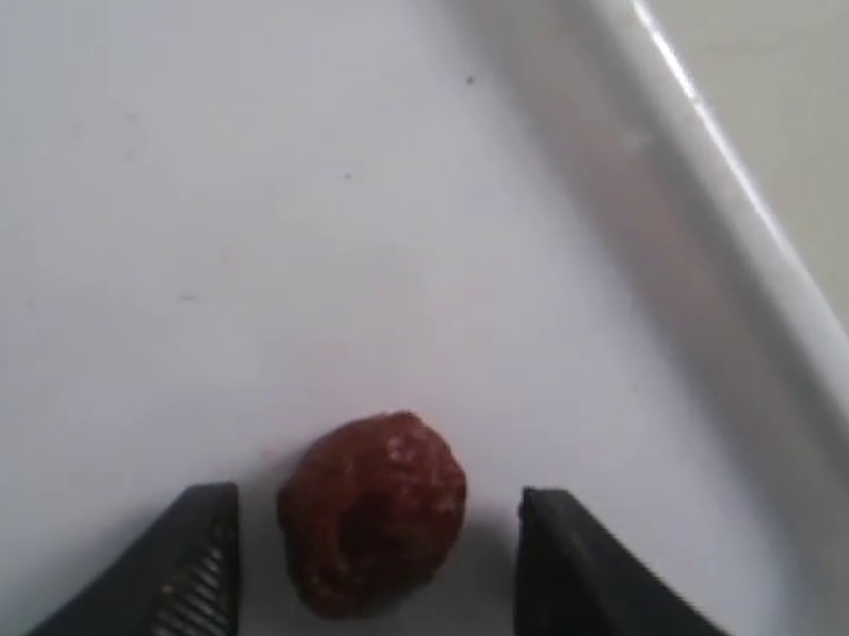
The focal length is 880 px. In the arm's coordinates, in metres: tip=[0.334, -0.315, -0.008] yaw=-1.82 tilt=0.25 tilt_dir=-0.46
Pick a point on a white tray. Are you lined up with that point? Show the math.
White tray: pixel (154, 218)
Where the gripper would land: (388, 551)
Gap right in the picture ≈ -0.032 m
Gap up in the picture ≈ 0.044 m
Picture right, in the arm's axes = (cos(yaw), sin(yaw)) = (cos(-1.82), sin(-1.82)) = (-0.247, -0.969)
Picture up, in the arm's axes = (-sin(yaw), cos(yaw)) = (0.969, -0.247)
Move = gap right * picture right + gap up * picture up = -0.032 * (-0.247, -0.969) + 0.044 * (0.969, -0.247) = (0.051, 0.020) m
Target = tip + move = (0.334, -0.315) + (0.051, 0.020) = (0.385, -0.295) m
Length of the move = sqrt(0.051^2 + 0.020^2) = 0.055 m
Lined up (within 0.02 m)? 0.055 >= 0.02, so no
